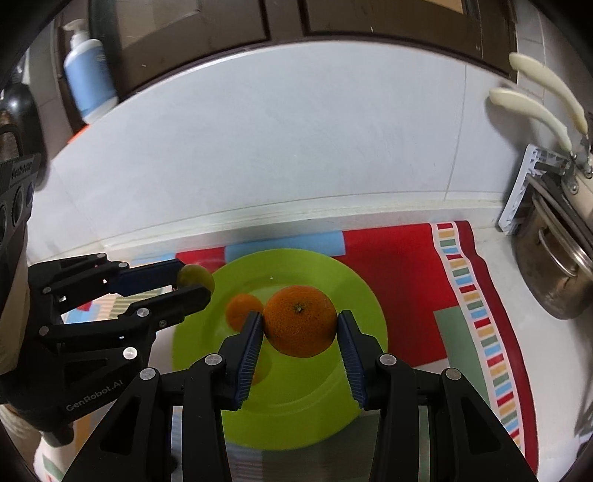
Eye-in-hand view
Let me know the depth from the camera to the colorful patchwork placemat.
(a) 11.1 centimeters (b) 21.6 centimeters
(b)
